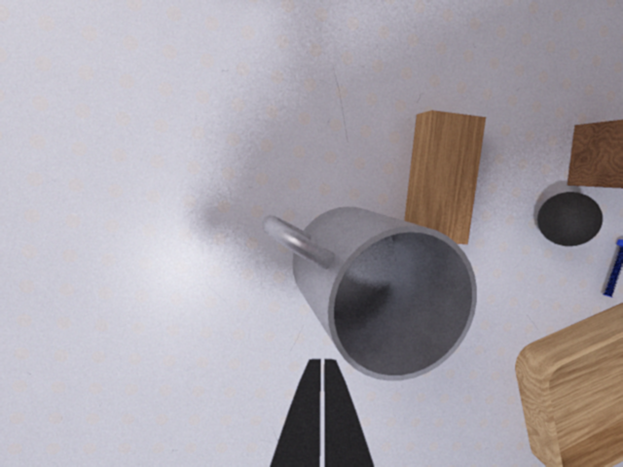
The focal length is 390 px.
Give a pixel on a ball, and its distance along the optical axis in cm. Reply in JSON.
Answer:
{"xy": [569, 219], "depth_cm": 28.5}

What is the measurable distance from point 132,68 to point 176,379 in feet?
0.69

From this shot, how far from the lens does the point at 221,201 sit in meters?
0.26

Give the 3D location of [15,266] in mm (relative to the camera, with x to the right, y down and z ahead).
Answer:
(-184, 20, 242)

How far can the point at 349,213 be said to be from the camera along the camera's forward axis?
0.822 ft

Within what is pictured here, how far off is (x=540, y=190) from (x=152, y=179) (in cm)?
29.8

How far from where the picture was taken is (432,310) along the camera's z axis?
23.8cm

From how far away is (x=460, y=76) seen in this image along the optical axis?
287 millimetres

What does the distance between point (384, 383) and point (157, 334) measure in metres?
0.18

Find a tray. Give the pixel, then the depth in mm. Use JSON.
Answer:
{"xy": [575, 392], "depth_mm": 360}

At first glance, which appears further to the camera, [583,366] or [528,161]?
[583,366]

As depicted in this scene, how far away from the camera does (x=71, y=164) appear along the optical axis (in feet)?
0.79

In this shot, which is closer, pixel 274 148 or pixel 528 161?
pixel 274 148

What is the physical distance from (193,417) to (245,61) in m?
0.25

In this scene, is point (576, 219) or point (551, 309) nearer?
point (576, 219)

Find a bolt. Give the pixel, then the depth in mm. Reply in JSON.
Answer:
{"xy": [615, 271], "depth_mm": 340}

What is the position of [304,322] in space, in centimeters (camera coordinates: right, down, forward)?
(-0.5, 6.7, 29.1)

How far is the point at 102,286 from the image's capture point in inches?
10.04

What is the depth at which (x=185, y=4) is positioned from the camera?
23.9 centimetres

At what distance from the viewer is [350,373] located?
0.31 m

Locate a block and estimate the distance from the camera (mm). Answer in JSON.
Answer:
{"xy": [445, 172], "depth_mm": 273}

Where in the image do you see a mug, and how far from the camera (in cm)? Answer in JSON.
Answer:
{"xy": [383, 289], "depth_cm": 29.7}
